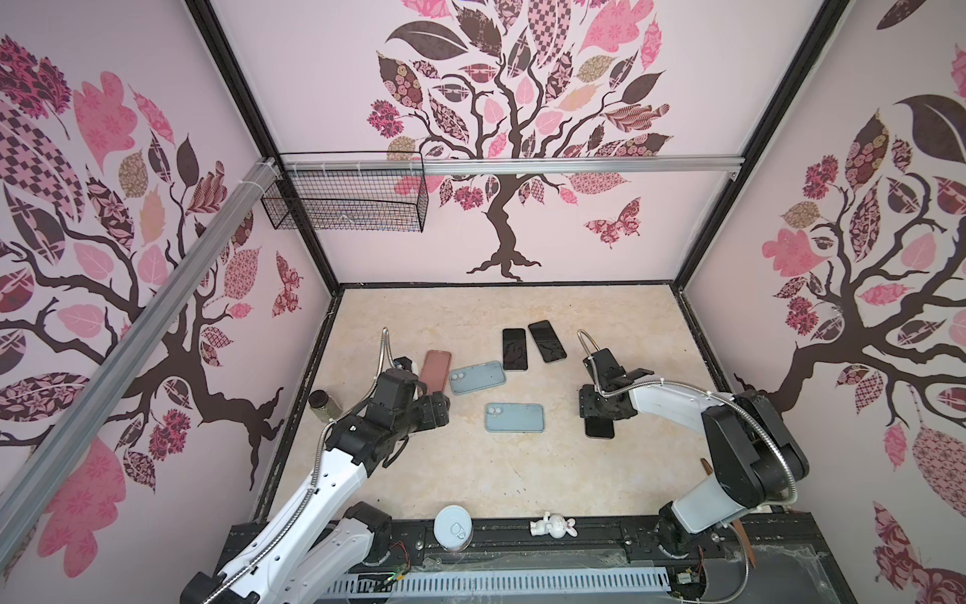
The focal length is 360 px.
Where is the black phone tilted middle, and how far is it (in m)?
(545, 337), 1.083 m
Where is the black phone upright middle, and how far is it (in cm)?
(513, 340), 109.2 cm
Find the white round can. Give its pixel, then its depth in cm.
(453, 529), 72.1 cm
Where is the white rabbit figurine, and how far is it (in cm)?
(554, 525), 74.6 cm
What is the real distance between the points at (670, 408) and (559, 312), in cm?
60.3
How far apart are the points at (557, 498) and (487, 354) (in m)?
0.422
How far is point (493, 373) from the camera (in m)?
1.014
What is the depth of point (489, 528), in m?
0.782
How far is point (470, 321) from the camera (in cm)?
114.1
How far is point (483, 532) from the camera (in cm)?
77.0
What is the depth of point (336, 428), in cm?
54.4
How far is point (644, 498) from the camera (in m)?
0.816
